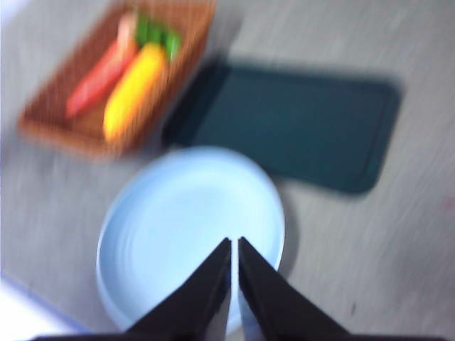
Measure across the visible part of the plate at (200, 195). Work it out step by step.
Real size ≈ 20.5 cm
Edges: (97, 261), (275, 190)
Apparent size = √((275 − 97)² + (261 − 190)²) = 192 px
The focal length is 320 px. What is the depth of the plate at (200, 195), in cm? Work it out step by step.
Distance = focal length × real size / apparent size = 320 × 20.5 / 192 = 34.2 cm
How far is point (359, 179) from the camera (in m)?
0.327
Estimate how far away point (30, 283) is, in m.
0.376
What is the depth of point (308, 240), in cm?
31.3
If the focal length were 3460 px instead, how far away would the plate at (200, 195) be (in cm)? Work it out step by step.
Distance = focal length × real size / apparent size = 3460 × 20.5 / 192 = 369.4 cm
